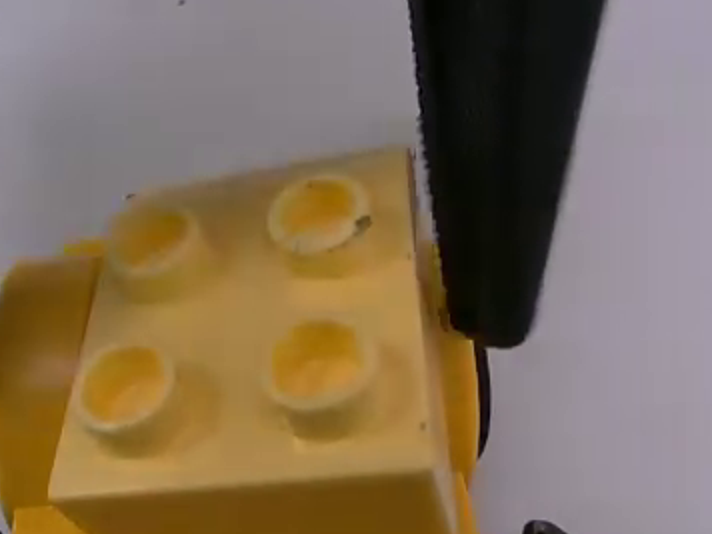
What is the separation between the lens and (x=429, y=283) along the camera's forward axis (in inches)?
3.40

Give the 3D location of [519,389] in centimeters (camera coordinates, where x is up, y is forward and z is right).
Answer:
(-1.9, 12.4, 2.5)

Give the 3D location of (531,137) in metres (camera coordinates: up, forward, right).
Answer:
(0.011, 0.071, 0.015)

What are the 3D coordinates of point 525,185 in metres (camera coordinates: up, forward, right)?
(0.007, 0.073, 0.015)

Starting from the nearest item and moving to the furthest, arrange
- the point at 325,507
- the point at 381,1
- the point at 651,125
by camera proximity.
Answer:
the point at 325,507 < the point at 651,125 < the point at 381,1

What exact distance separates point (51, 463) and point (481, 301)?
0.050 metres

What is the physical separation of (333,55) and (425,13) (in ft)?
0.313

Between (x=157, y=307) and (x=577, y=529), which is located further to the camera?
(x=577, y=529)

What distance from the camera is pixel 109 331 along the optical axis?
0.075m

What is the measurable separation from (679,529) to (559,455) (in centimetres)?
1.8

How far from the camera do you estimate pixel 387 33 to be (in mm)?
186

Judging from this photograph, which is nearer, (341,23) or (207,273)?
(207,273)

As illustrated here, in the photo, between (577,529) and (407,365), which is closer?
(407,365)

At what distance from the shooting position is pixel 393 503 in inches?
2.61

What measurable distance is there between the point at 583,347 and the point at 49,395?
8.4 cm

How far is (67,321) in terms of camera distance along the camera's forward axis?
8.6 centimetres

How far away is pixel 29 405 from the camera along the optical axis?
8.3cm

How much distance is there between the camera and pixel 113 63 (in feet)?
0.572

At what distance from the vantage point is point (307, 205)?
0.258 ft

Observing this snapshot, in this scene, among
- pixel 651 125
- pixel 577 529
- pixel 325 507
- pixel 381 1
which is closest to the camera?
pixel 325 507

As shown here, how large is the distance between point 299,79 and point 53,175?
0.188 feet

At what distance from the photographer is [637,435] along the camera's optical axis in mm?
120

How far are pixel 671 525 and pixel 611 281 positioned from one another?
0.142ft
